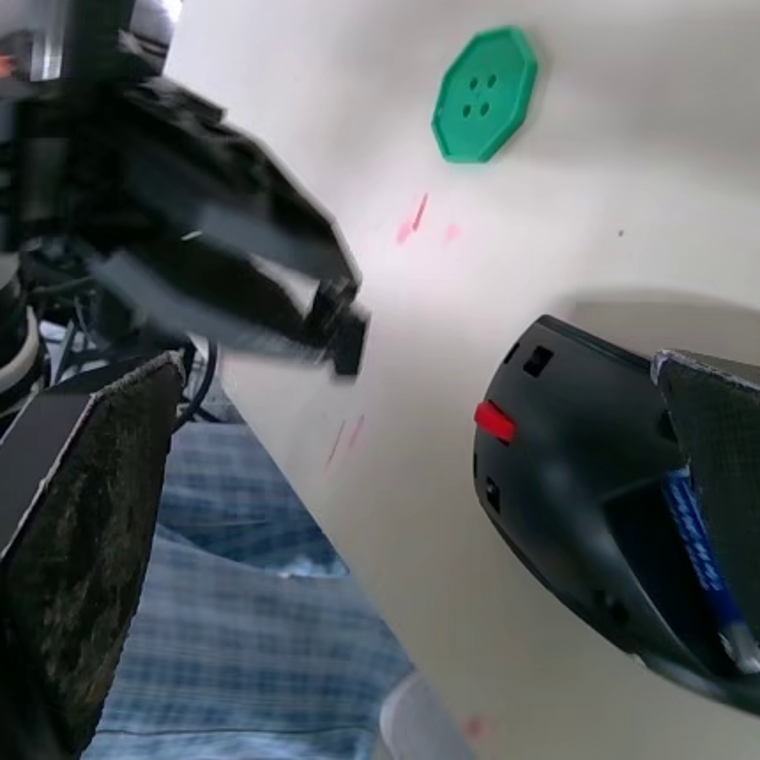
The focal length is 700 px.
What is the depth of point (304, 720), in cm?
70.6
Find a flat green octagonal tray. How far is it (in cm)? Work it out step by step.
Position in the image: (486, 96)
Endpoints: (465, 163), (508, 24)
Span in pixels = √((508 − 465)² + (163 − 24)²) = 145 px
Actual span ≈ 4.6 cm
Depth = focal length × actual span / span in pixels = 700 × 4.6 / 145 = 22.2 cm
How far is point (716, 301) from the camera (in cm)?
15.8
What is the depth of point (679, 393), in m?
0.097
